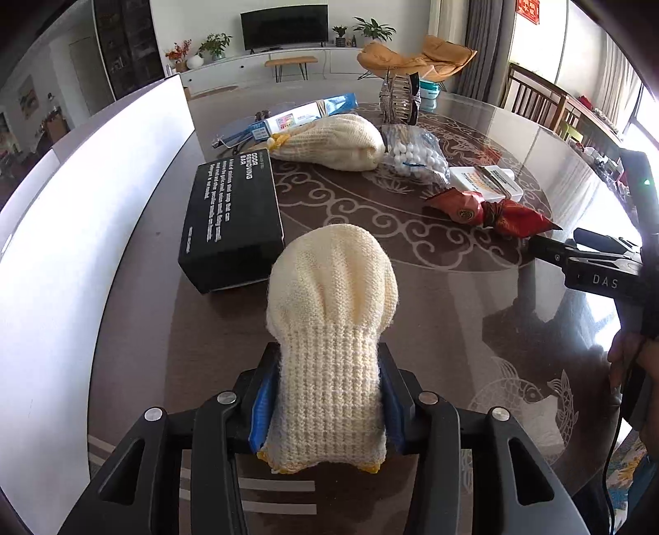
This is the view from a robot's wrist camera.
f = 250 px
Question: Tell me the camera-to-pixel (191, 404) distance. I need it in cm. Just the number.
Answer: 11.6

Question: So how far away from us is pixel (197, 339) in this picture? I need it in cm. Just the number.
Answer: 13.6

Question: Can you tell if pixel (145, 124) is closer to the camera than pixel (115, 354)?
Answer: No.

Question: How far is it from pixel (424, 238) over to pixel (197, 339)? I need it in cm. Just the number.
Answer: 16.7

